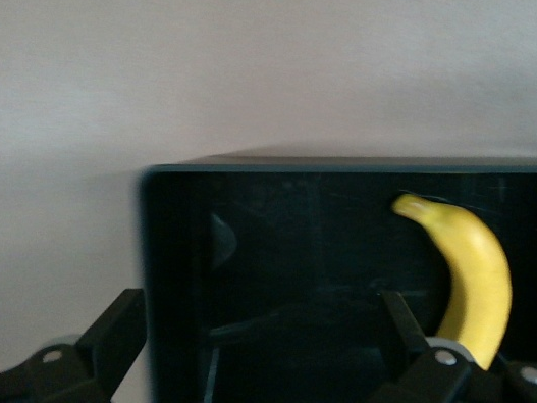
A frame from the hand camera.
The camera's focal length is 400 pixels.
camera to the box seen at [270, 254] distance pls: 320 mm.
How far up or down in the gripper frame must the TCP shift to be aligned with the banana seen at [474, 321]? Down 65 mm.
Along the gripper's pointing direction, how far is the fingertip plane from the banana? 118 mm.
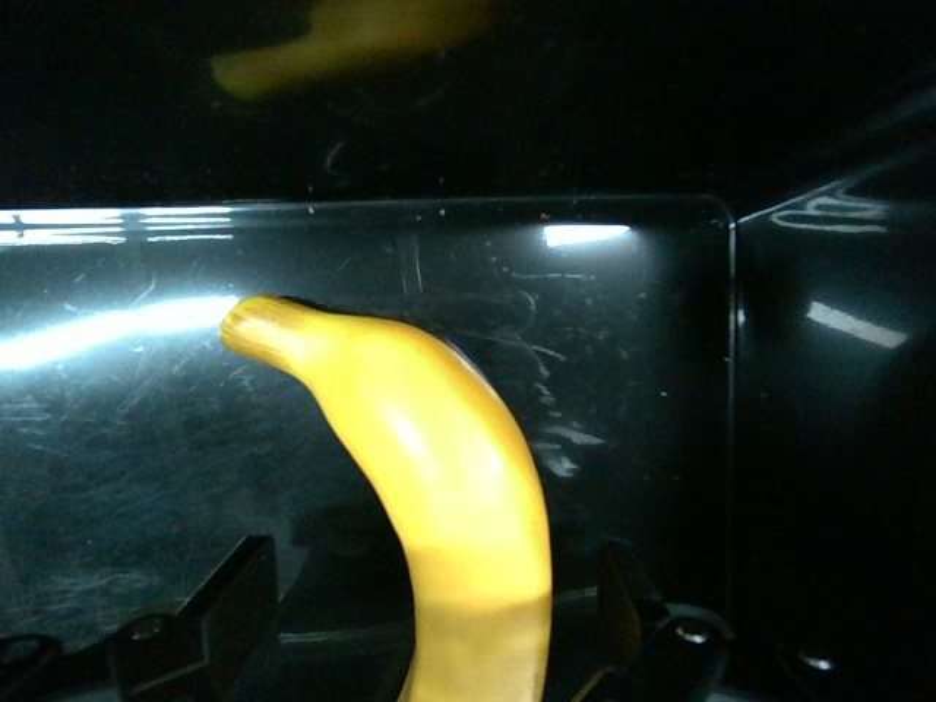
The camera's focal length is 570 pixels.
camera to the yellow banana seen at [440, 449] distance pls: 127 mm.
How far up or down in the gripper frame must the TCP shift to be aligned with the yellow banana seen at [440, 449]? Up 45 mm.
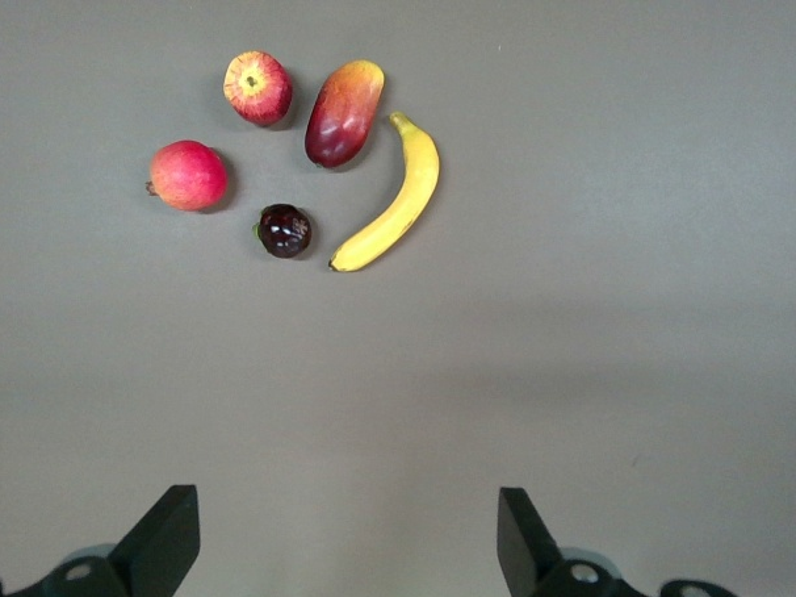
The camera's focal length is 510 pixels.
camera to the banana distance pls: 571 mm.
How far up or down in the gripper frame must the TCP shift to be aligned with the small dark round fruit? Up 128 mm.
